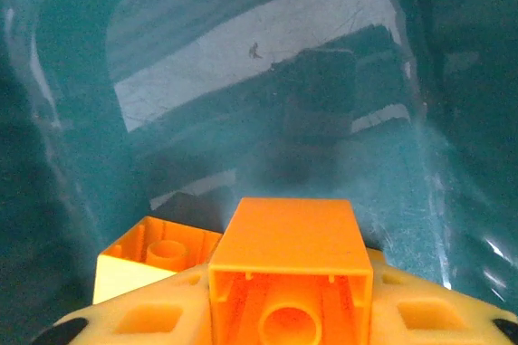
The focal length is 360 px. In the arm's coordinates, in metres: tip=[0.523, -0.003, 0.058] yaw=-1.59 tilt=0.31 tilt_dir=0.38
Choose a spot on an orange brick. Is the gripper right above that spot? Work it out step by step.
Orange brick: at (289, 287)
Going straight down, the gripper lands at: (291, 280)
Error right in the image ≈ 0.001 m
Error up in the image ≈ 0.007 m
Image right, in the arm's axes = (cos(yaw), sin(yaw)) = (cos(-1.59), sin(-1.59)) = (-0.019, -1.000)
Image up, in the arm's axes = (-sin(yaw), cos(yaw)) = (1.000, -0.019)
Move = error right · image right + error up · image up = 0.001 · (-0.019, -1.000) + 0.007 · (1.000, -0.019) = (0.007, -0.001) m
New position = tip + move = (0.523, -0.003) + (0.007, -0.001) = (0.530, -0.004) m
Distance to move = √(0.007² + (-0.001)²) = 0.007 m
Lined up (within 0.02 m)? 0.007 < 0.02, so yes
